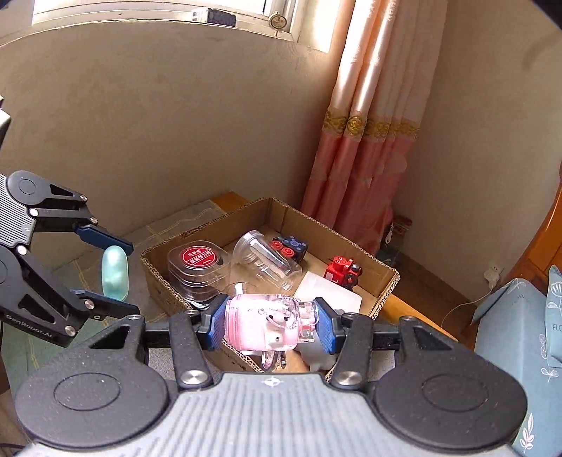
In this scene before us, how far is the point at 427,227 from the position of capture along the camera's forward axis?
1178mm

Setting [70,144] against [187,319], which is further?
[70,144]

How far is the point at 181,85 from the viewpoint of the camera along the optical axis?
14.02 inches

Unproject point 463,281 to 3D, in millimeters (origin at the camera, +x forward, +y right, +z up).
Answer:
(1124, 1032, -215)

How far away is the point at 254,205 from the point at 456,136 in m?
1.076

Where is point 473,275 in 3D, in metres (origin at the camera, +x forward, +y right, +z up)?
(1.070, 1.062, -0.182)

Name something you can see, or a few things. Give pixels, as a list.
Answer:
- clear empty jar [267, 258]
- key ring [267, 323]

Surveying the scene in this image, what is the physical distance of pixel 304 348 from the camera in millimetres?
272

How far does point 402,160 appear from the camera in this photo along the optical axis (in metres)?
0.898

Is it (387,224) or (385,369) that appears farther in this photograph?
(387,224)

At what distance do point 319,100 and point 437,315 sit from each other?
1.149 meters

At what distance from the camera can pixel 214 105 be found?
1.411ft

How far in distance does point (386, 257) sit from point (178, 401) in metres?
1.178

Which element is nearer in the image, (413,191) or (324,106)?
(324,106)

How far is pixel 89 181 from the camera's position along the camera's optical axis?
12.77 inches

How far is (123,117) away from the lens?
0.314 metres

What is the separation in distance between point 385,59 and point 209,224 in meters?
0.576

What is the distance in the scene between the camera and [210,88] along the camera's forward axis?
400mm
